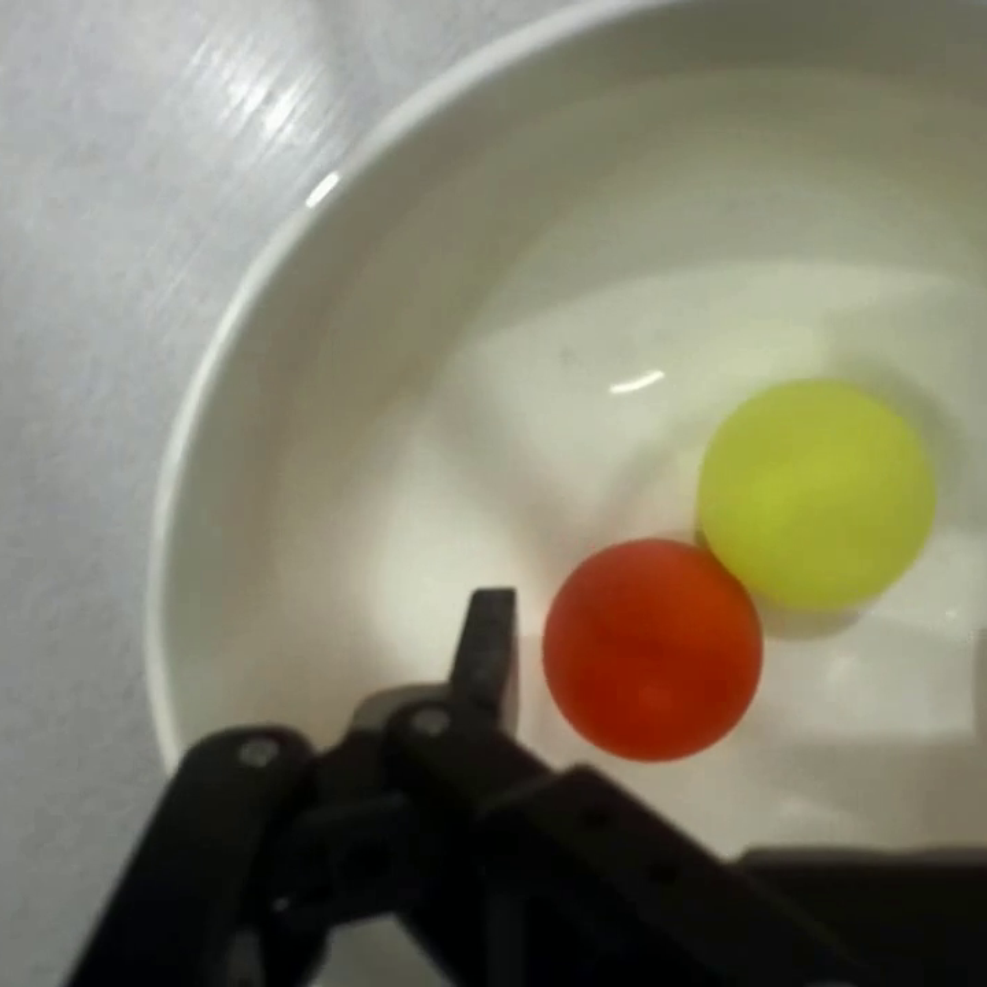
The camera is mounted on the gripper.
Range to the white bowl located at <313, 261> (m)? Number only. 0.134
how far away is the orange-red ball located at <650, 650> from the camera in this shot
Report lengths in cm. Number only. 17.0
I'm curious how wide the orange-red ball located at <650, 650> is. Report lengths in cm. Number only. 3.9
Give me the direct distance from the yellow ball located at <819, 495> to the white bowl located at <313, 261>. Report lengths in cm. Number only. 8.6
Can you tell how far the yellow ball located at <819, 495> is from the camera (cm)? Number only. 16.3
